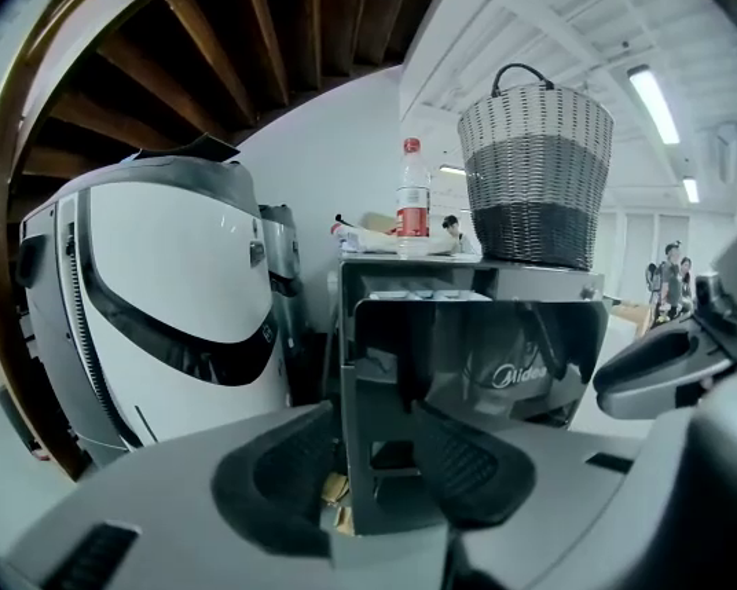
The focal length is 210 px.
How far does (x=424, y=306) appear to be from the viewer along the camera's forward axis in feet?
0.326

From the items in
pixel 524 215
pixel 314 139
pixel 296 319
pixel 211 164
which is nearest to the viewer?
pixel 211 164

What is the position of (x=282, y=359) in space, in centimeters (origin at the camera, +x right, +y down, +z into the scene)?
(-31.2, 23.4, 70.1)

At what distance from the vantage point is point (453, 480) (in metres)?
0.058

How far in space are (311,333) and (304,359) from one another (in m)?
0.370

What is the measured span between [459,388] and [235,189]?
548mm

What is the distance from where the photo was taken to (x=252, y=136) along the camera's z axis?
1.227m

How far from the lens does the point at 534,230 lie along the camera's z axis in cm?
37.4

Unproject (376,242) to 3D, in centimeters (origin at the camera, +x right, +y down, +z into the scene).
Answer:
(1.7, -12.1, 46.9)

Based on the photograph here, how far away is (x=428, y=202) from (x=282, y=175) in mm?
1458

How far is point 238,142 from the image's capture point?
1201 millimetres

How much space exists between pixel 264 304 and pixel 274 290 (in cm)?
49.0

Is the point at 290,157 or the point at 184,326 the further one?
the point at 290,157

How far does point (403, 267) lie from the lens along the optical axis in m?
0.249

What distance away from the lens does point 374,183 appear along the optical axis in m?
1.538

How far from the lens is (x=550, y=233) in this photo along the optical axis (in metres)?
0.355

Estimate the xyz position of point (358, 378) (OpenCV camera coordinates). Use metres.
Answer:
(-0.005, 0.043, 0.101)

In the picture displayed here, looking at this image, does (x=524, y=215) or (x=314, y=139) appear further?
(x=314, y=139)

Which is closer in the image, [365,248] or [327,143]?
[365,248]

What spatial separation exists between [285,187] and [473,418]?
1720 mm

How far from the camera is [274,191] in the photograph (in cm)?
139.4

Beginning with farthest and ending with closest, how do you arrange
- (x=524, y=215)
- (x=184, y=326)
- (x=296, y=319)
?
(x=296, y=319)
(x=524, y=215)
(x=184, y=326)

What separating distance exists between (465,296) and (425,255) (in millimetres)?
145
